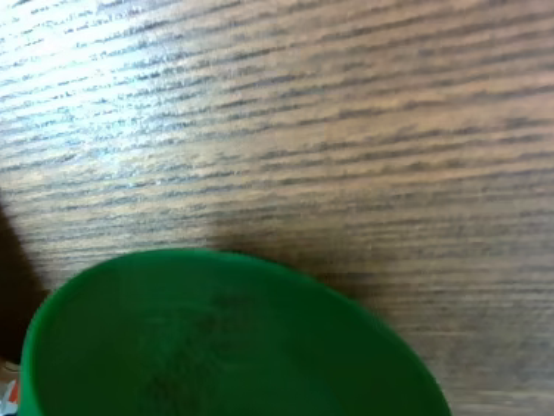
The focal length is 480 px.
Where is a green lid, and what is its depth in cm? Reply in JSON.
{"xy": [235, 407], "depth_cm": 6.9}
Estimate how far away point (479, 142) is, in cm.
8.4
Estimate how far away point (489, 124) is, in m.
0.082
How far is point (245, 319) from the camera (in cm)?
8.2
